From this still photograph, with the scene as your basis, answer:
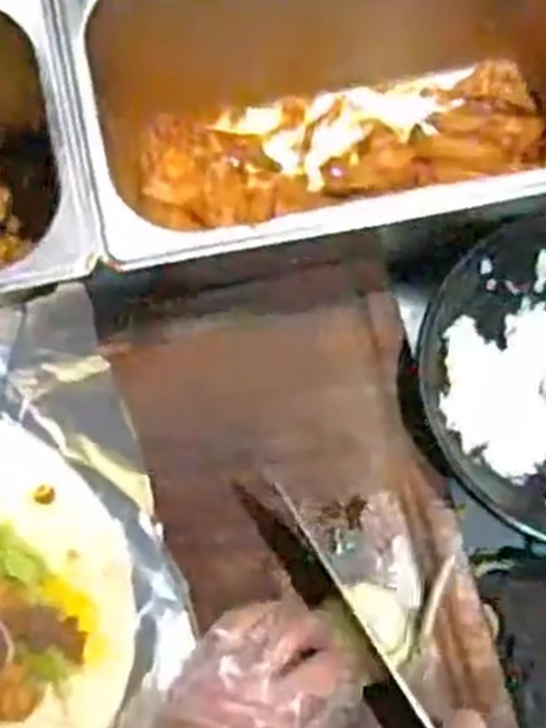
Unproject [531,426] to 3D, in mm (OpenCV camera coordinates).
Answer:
(150, 37, 593)

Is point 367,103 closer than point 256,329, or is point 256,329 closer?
point 256,329

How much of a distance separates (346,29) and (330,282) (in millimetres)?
190

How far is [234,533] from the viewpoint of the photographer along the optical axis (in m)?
0.54

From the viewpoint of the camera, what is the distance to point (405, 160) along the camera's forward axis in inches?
26.31

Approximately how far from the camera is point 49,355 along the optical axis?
1.775ft

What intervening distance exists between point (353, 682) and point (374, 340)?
18.9 centimetres

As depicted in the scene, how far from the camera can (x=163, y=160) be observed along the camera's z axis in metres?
0.63

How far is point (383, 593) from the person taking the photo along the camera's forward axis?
1.735 ft

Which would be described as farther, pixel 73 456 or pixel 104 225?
pixel 73 456

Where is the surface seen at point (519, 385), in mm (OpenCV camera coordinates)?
(144, 13, 598)

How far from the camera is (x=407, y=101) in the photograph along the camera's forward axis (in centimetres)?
67.5

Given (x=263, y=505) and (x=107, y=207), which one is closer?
(x=107, y=207)

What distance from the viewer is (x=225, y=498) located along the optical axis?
1.811 feet

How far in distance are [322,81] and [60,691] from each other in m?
0.41

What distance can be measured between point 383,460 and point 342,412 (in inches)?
1.41

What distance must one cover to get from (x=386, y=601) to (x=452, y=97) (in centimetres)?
33.7

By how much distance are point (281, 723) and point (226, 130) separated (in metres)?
0.38

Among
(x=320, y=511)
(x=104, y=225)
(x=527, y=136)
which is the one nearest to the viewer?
(x=104, y=225)

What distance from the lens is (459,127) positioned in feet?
2.19

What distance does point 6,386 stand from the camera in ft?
1.87

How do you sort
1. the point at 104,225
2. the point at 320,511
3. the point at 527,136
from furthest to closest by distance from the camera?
1. the point at 527,136
2. the point at 320,511
3. the point at 104,225

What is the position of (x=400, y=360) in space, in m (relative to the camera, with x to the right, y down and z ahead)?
(0.071, -0.002, 0.572)
